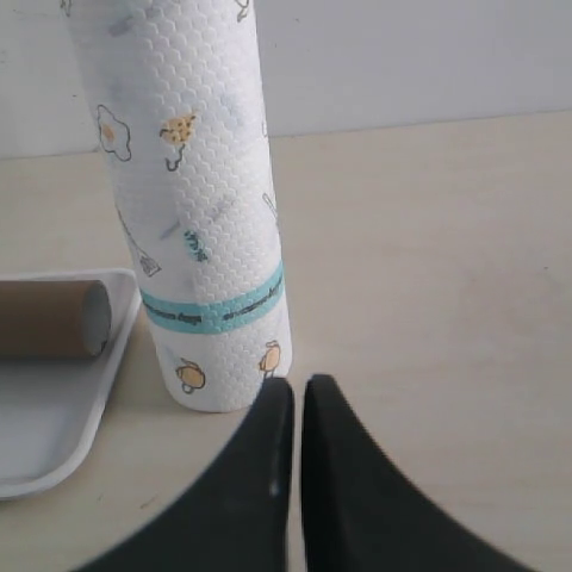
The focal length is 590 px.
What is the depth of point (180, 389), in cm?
34.4
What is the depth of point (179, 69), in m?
0.238
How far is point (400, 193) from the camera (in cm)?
54.9
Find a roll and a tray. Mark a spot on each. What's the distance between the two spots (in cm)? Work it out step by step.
Roll: at (168, 66), depth ~ 23.6 cm
Tray: at (10, 426), depth ~ 35.3 cm
Offset across the image ~ 21.3 cm
Depth offset = 35.3 - 23.6 = 11.7 cm
Straight-line distance = sqrt(offset across the image**2 + depth offset**2) = sqrt(21.3**2 + 11.7**2) = 24.3 cm
